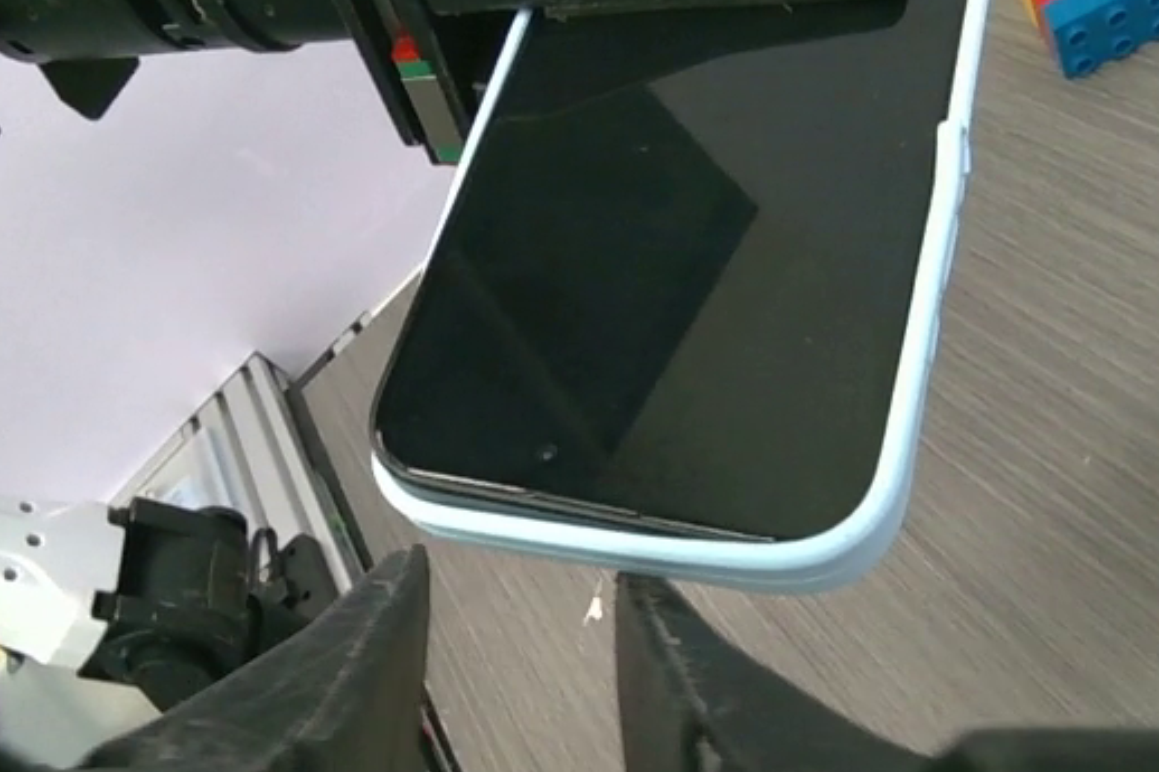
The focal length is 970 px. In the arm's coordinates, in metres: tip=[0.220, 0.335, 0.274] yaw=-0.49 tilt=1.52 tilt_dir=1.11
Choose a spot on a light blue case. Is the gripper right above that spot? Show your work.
Light blue case: pixel (811, 565)
Going straight down, the gripper lands at: (516, 578)
Gap right in the image ~ 0.047 m
Gap up in the image ~ -0.016 m
Image right, in the arm's axes = (cos(yaw), sin(yaw)) = (cos(-0.49), sin(-0.49)) = (0.882, -0.471)
Image up, in the arm's axes = (-sin(yaw), cos(yaw)) = (0.471, 0.882)
Move = gap right * image right + gap up * image up = 0.047 * (0.882, -0.471) + (-0.016) * (0.471, 0.882) = (0.034, -0.036) m
New position = tip + move = (0.220, 0.335) + (0.034, -0.036) = (0.254, 0.299) m
Length of the move = sqrt(0.034**2 + (-0.036)**2) = 0.050 m
Lined up (within 0.02 m)? 0.050 >= 0.02, so no
